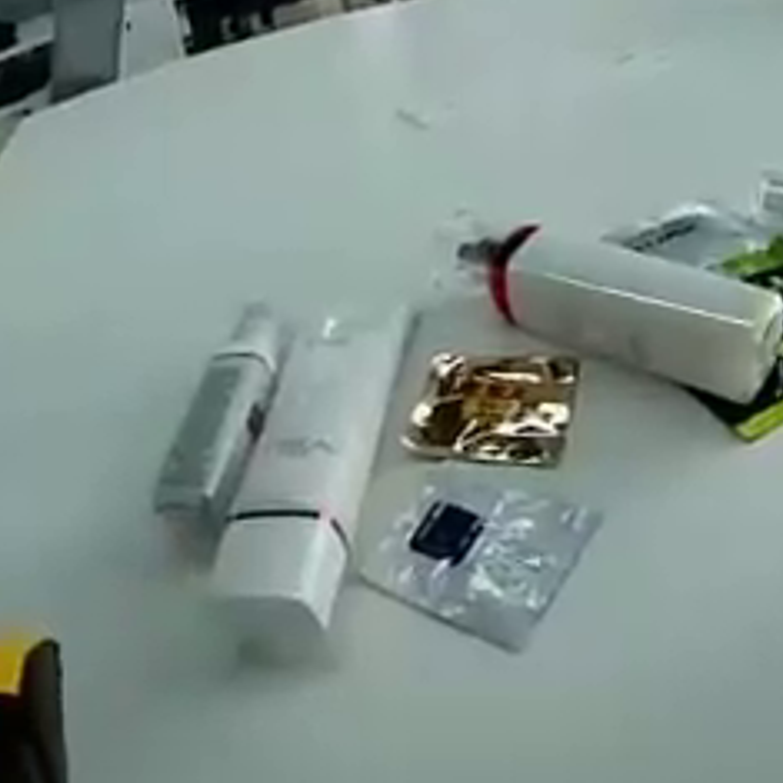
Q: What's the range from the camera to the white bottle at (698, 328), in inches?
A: 10.6 in
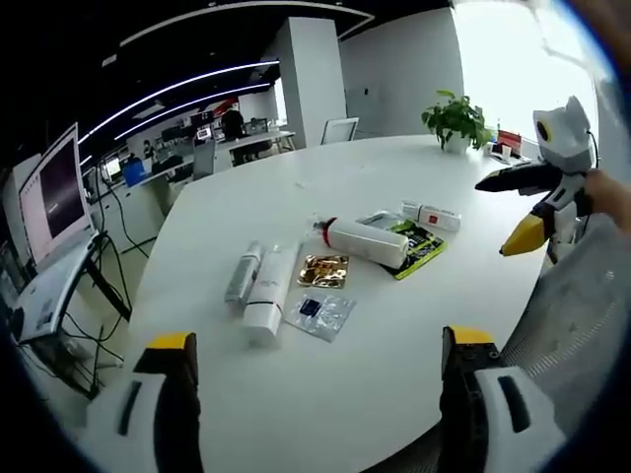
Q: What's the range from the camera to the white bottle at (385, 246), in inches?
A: 10.7 in
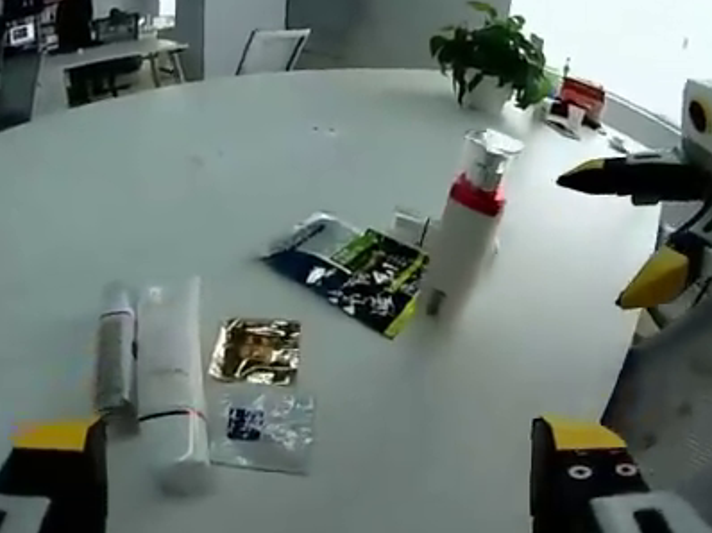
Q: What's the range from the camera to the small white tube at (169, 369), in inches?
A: 8.8 in
